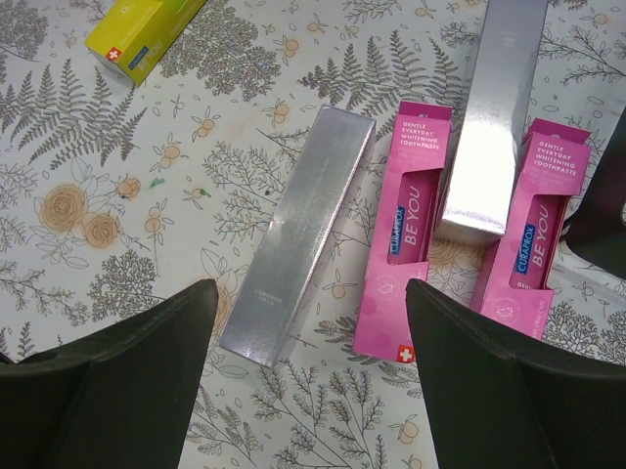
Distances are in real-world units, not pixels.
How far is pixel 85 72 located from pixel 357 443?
37.0cm

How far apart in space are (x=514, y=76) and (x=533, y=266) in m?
0.12

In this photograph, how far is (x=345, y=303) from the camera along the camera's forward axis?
265 mm

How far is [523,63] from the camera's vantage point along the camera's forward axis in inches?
9.57

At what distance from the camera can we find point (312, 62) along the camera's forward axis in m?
0.31

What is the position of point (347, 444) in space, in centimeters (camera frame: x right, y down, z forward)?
(2.2, 13.2, 24.6)

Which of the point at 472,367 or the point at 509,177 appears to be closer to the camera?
the point at 472,367

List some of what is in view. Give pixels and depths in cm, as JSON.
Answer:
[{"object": "silver box", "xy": [297, 234], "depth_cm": 23.4}]

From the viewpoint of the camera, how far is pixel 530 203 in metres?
0.23

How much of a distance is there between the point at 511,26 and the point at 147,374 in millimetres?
289

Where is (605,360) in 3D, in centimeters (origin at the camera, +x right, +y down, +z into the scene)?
(18.4, 7.7, 23.9)

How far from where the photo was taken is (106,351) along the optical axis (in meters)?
0.08

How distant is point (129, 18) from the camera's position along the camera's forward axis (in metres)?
0.30

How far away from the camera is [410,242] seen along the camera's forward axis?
0.800 ft

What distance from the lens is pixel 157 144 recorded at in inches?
12.19

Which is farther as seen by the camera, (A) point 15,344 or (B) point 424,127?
(A) point 15,344

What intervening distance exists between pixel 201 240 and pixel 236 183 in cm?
5.1

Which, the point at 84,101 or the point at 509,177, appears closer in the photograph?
the point at 509,177
